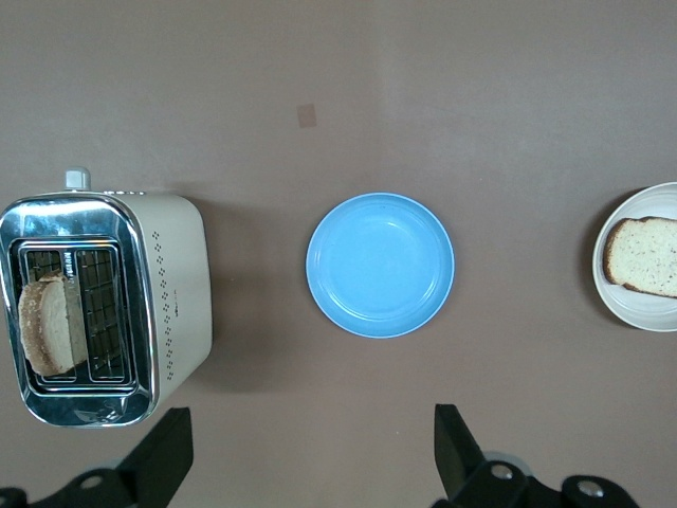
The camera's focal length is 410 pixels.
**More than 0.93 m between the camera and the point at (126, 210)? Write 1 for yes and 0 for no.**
0

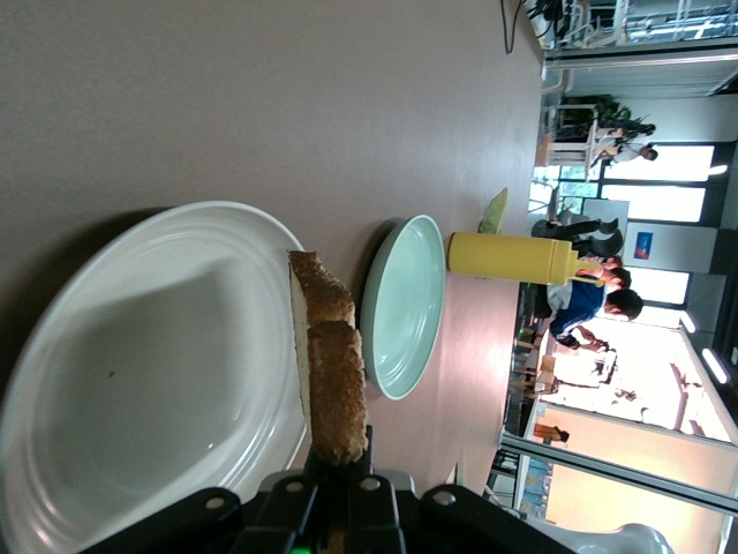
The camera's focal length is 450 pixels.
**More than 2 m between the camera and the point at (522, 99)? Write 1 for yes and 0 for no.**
0

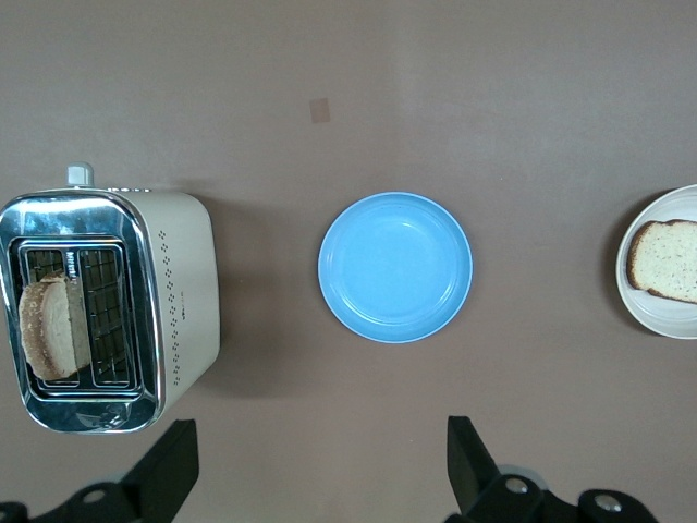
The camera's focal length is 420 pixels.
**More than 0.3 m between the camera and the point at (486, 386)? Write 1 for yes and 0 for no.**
1

